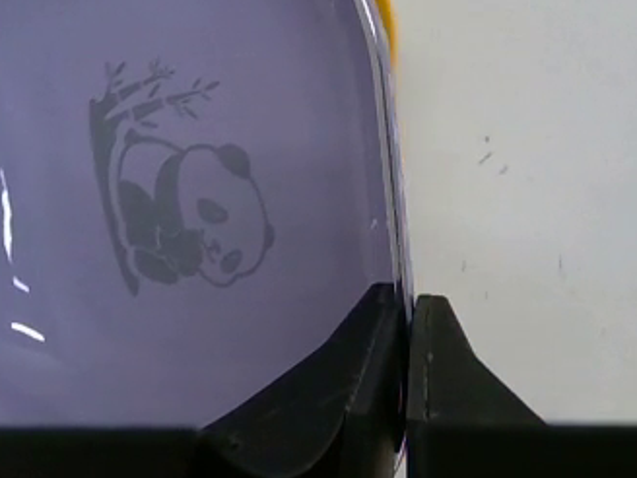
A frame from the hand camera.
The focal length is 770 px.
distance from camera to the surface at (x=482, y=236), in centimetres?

About 44.5 centimetres

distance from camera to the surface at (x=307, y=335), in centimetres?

About 16.7 centimetres

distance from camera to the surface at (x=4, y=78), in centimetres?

About 19.0 centimetres

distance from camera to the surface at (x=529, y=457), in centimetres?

About 3.3 centimetres

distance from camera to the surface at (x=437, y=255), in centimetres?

About 43.4 centimetres

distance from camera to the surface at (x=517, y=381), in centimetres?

About 44.9 centimetres

